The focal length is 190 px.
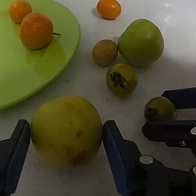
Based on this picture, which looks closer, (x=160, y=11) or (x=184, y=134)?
(x=184, y=134)

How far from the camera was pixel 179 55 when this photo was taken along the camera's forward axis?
0.720ft

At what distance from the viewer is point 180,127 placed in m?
0.118

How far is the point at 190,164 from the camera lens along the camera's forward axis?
14.0cm

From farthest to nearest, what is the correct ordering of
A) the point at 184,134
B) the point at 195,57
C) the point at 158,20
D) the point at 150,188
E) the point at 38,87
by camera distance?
the point at 158,20, the point at 195,57, the point at 38,87, the point at 184,134, the point at 150,188

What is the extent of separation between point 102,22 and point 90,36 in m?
0.041

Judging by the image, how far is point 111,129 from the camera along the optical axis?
111 millimetres

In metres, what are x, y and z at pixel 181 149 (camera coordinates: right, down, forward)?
(0.075, 0.046, 0.148)

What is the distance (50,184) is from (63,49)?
128 millimetres

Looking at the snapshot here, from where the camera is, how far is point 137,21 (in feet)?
0.567

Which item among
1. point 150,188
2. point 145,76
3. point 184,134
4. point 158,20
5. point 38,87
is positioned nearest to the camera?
point 150,188

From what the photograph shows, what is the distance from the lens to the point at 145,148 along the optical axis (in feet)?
0.482

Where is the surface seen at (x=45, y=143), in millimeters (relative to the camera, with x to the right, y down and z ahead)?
(-29, 27, 103)

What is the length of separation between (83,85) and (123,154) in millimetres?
101

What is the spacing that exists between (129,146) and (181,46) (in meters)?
0.191

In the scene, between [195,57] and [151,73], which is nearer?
[151,73]

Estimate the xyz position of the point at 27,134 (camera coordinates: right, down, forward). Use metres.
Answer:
(-0.042, 0.023, 0.105)

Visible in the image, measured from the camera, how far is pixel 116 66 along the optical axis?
0.163 meters

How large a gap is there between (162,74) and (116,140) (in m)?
0.125

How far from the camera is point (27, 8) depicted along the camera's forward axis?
0.213 m

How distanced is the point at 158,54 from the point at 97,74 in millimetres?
66

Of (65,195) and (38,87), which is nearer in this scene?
(65,195)

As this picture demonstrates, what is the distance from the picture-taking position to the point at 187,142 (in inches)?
4.25
